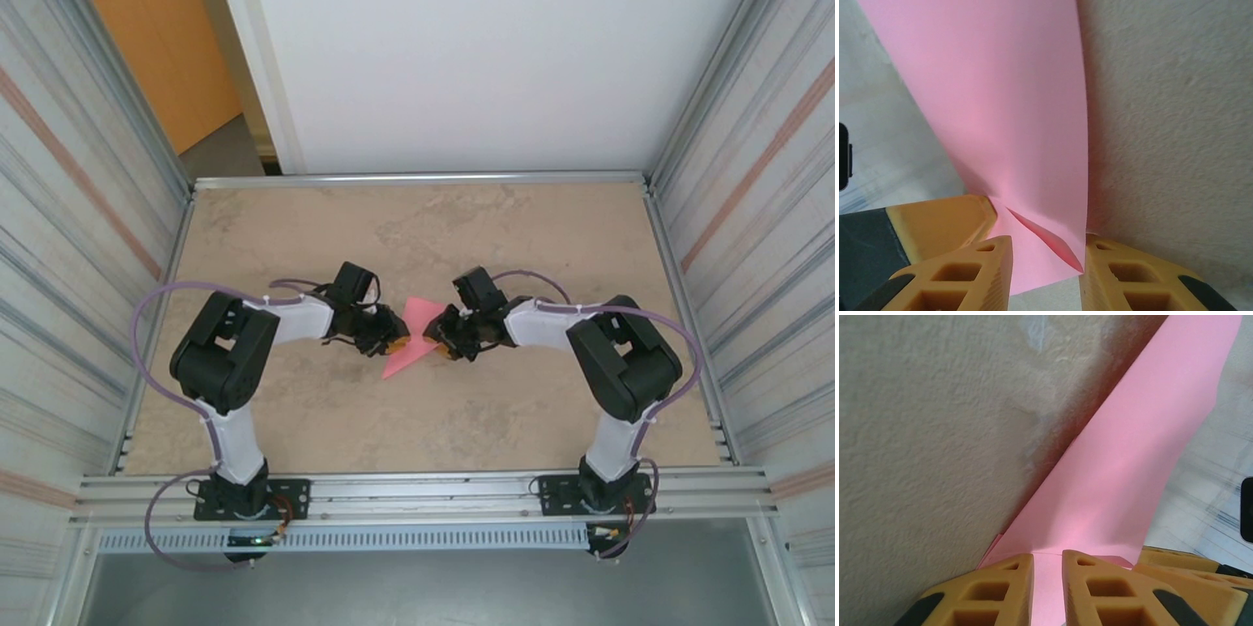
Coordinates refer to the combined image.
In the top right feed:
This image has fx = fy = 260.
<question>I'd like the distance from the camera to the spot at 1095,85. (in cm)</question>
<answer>~6.8 cm</answer>
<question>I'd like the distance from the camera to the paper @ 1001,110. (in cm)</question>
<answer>~9.7 cm</answer>
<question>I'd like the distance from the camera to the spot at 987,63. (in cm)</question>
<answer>~9.0 cm</answer>
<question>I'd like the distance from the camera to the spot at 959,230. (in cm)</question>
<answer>~11.5 cm</answer>
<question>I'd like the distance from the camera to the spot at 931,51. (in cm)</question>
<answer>~11.0 cm</answer>
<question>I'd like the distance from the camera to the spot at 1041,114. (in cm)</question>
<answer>~8.4 cm</answer>
